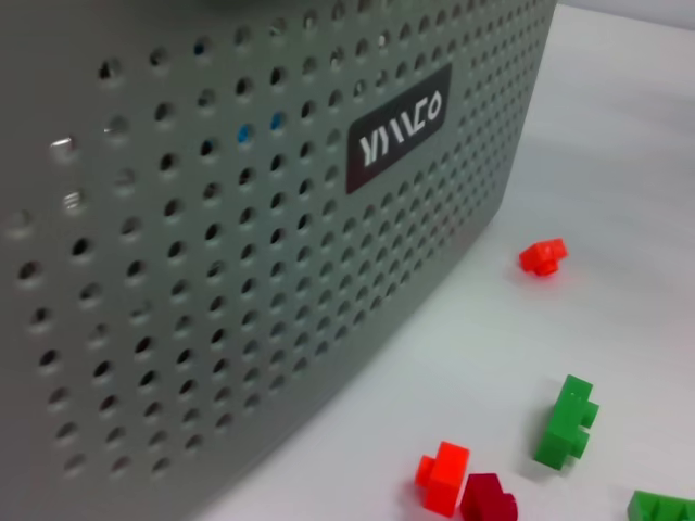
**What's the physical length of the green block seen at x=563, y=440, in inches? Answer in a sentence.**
The estimate for the length of the green block seen at x=563, y=440 is 1.4in.

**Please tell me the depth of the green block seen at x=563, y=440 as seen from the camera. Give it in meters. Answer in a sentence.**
The z-distance from the camera to the green block seen at x=563, y=440 is 0.219m.

